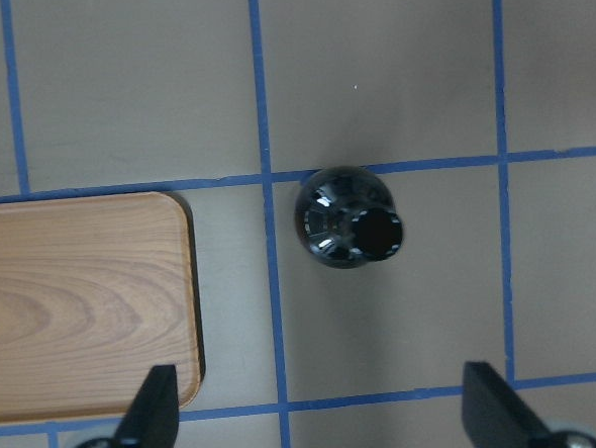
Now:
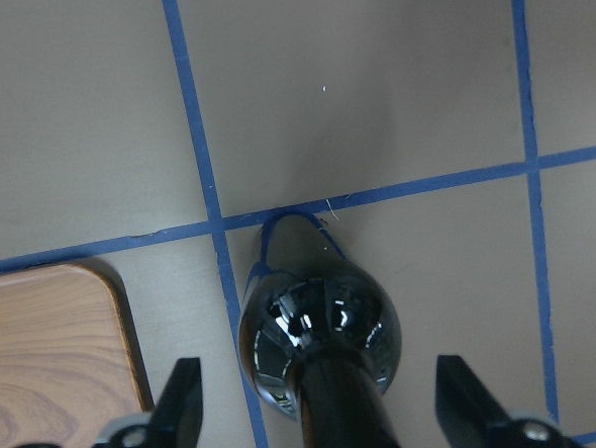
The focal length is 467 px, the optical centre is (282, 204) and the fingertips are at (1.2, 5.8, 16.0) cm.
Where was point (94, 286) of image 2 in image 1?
[172, 212]
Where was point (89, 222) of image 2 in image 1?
[174, 165]
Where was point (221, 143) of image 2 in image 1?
[277, 118]
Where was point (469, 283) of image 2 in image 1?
[450, 243]
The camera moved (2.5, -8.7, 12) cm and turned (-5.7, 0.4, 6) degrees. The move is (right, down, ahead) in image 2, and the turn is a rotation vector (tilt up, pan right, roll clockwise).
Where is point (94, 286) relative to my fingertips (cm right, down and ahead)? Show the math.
Match in image 1: (172, 212)
Lens distortion: small
Without the rotation = (172, 212) rotated by (5.7, -0.4, -6) degrees = (167, 177)
Parallax in y = 177 - 286 = -109 px
Pixels from centre = 177 - 204 = -27 px
Depth = (focal length * move down - pixels from centre * move ahead) / parallax = (467 * (-8.7) - (-27) * 12) / (-109) = (-4062.9 - (-324)) / (-109) = -3738.9 / (-109) = 34.3 cm
Right of the camera = (x - centre x) * depth / focal length = (94 - 282) * 34.3 / 467 = -13.8 cm
Down from the camera = (y - centre y) * depth / focal length = (286 - 204) * 34.3 / 467 = 6.0 cm
From the fingertips = (right, down, depth) - fingertips = (-13.8, 6.0, 34.3) - (1.2, 5.8, 16.0) = (-15.0, 0.2, 18.3) cm
Is that point where the fingertips would close? no
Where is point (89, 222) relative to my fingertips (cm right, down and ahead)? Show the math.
Match in image 1: (174, 165)
Lens distortion: small
Without the rotation = (174, 165) rotated by (5.7, -0.4, -6) degrees = (163, 130)
Parallax in y = 130 - 222 = -92 px
Pixels from centre = 130 - 204 = -74 px
Depth = (focal length * move down - pixels from centre * move ahead) / parallax = (467 * (-8.7) - (-74) * 12) / (-92) = (-4062.9 - (-888)) / (-92) = -3174.9 / (-92) = 34.5 cm
Right of the camera = (x - centre x) * depth / focal length = (89 - 282) * 34.5 / 467 = -14.3 cm
Down from the camera = (y - centre y) * depth / focal length = (222 - 204) * 34.5 / 467 = 1.3 cm
From the fingertips = (right, down, depth) - fingertips = (-14.3, 1.3, 34.5) - (1.2, 5.8, 16.0) = (-15.5, -4.5, 18.5) cm
Is that point where the fingertips would close? no
